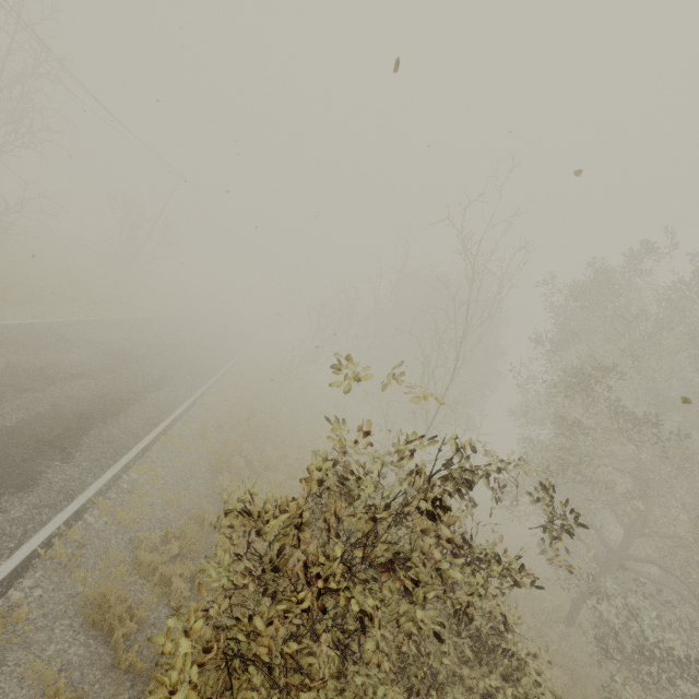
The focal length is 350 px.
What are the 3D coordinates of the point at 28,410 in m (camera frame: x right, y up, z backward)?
(-8.46, -1.60, -9.22)

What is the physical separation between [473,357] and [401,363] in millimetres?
28028

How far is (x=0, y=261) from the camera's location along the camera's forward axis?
19.1 meters

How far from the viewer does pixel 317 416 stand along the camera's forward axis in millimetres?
23922

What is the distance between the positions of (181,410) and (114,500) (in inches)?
257

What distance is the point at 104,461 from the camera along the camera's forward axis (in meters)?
9.02

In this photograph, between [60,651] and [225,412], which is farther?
[225,412]

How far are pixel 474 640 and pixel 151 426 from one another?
1087 centimetres

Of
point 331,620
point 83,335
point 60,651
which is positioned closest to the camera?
point 331,620

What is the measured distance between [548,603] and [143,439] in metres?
17.1

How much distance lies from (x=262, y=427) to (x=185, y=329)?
52.4ft

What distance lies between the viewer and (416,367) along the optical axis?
3259 centimetres

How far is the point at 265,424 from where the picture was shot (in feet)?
59.2

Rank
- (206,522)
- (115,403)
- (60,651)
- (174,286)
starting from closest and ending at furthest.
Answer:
(60,651)
(206,522)
(115,403)
(174,286)

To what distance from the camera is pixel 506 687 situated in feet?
18.6

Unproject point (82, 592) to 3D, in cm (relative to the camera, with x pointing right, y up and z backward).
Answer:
(-457, -416, -598)

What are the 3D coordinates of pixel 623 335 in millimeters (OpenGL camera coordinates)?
(10715, 535, -13688)

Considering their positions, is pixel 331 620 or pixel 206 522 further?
pixel 206 522

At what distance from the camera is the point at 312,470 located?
3703 mm

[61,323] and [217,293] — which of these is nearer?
[61,323]

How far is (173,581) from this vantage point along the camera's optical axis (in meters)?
6.61

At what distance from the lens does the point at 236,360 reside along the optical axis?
92.2 feet
